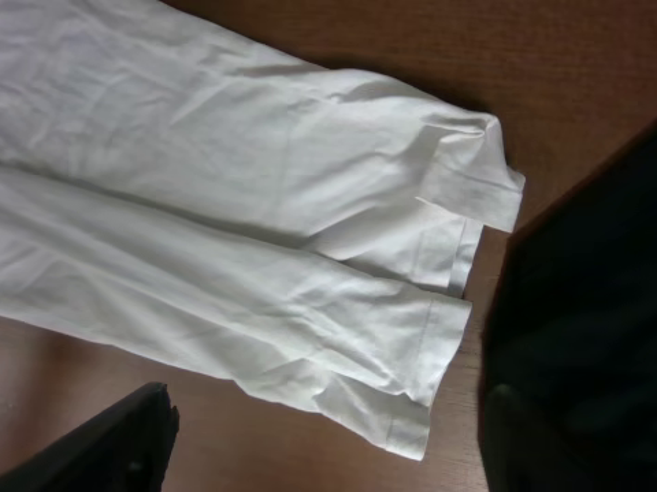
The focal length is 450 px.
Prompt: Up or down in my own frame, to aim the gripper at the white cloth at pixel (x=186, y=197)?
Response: It's down.

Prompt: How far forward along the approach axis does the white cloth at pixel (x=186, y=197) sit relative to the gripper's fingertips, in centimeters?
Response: About 23.7cm.

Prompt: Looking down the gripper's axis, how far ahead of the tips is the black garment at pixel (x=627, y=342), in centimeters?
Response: Something like 15.4cm.

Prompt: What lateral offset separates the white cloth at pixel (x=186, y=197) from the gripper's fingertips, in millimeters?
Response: Best guess: 104mm to the left.

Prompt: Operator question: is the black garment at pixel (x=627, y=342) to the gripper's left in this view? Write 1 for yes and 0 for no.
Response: 0

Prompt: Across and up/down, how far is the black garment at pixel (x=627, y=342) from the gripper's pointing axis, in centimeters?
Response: You'd move 18.6cm to the right and 9.8cm down.

